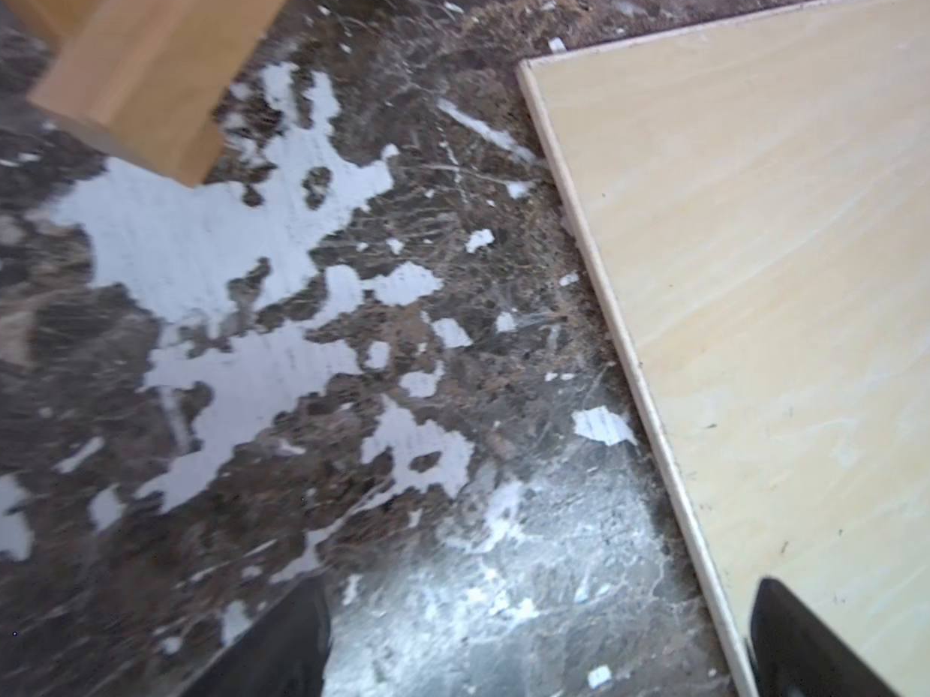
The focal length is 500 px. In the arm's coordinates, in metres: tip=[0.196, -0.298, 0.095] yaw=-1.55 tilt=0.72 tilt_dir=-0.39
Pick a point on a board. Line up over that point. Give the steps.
Board: at (901, 232)
Spot straight below the gripper: (456, 516)
Gap right in the picture ≈ 0.227 m
Gap up in the picture ≈ 0.118 m
Picture right, in the arm's axes = (cos(yaw), sin(yaw)) = (cos(-1.55), sin(-1.55)) = (0.021, -1.000)
Picture up, in the arm's axes = (-sin(yaw), cos(yaw)) = (1.000, 0.021)
Move = gap right · picture right + gap up · picture up = 0.227 · (0.021, -1.000) + 0.118 · (1.000, 0.021) = (0.123, -0.225) m
New position = tip + move = (0.196, -0.298) + (0.123, -0.225) = (0.319, -0.523) m
Distance to move = √(0.123² + (-0.225)²) = 0.256 m
Lined up before moving (within 0.02 m)? 0.256 ≥ 0.02, so no
